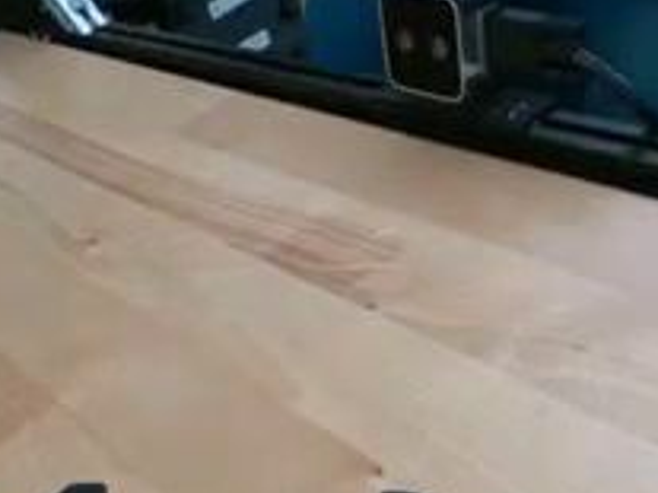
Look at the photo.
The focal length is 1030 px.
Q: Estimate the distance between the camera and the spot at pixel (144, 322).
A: Approximately 339 millimetres.
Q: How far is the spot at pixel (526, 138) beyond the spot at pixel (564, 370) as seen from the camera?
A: It's 95 millimetres deeper.
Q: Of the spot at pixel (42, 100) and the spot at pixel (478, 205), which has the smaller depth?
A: The spot at pixel (478, 205) is closer.
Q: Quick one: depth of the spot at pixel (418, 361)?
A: I'd say 297 millimetres.
